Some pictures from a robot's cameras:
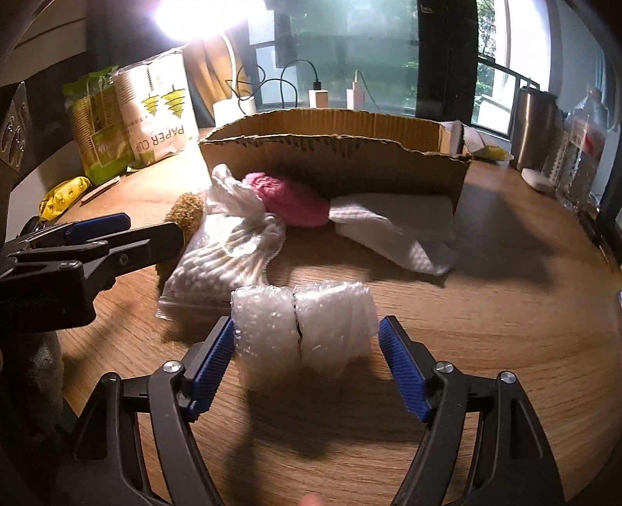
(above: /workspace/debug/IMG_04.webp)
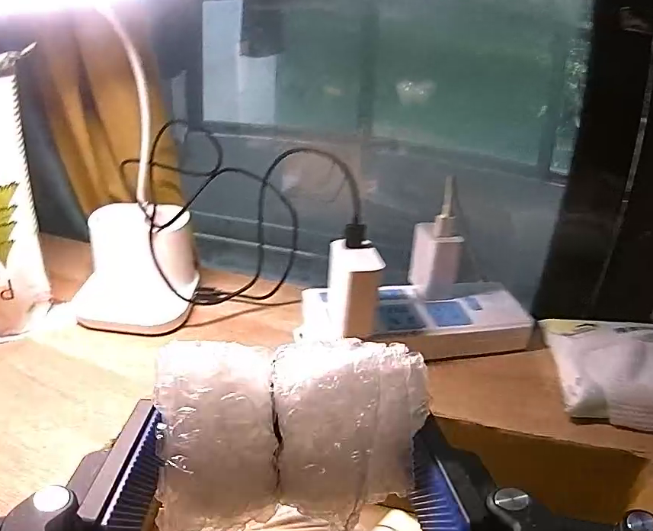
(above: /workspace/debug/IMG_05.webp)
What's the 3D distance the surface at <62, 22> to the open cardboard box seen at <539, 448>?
0.467 m

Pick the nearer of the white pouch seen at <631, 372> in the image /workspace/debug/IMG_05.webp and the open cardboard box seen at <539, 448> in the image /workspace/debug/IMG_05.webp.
Should be the open cardboard box.

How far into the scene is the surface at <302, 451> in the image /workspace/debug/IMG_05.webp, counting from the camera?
Approximately 0.097 m.

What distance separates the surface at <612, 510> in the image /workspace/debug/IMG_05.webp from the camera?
Looks like 0.203 m.

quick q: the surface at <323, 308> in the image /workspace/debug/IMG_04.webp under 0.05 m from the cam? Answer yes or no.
no

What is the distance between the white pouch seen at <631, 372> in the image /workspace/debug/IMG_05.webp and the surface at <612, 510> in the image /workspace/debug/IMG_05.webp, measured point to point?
My estimate is 0.137 m.

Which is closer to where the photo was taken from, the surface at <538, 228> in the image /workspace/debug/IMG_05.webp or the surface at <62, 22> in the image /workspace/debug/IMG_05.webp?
That's the surface at <62, 22> in the image /workspace/debug/IMG_05.webp.

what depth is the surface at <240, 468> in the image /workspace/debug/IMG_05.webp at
Close to 0.098 m.

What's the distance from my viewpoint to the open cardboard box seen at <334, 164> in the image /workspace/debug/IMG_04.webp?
The depth is 0.188 m.

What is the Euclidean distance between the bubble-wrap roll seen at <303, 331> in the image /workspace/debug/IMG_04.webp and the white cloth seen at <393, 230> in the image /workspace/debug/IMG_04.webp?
About 0.105 m.

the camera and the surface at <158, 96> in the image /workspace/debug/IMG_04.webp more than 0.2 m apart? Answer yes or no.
yes

